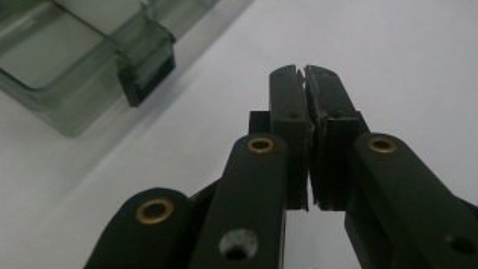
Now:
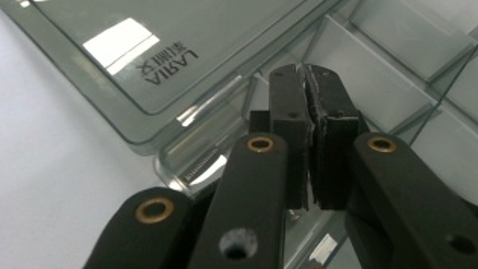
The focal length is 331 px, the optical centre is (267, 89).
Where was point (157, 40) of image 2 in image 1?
out of view
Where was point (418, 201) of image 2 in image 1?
on the gripper
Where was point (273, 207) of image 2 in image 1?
on the gripper
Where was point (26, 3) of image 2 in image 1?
out of view
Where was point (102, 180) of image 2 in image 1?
out of view
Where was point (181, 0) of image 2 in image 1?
out of view
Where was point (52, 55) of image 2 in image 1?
out of view
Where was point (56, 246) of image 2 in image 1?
out of view
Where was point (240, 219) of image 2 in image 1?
on the gripper
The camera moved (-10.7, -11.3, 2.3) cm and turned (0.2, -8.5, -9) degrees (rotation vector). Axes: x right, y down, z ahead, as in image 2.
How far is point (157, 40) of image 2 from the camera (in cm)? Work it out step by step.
Match in image 1: out of view, so can't triangulate
Estimated depth ≈ 18.1 cm
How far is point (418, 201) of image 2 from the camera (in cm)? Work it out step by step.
Match in image 1: it moves with the camera, so can't triangulate
Estimated depth ≈ 5.7 cm
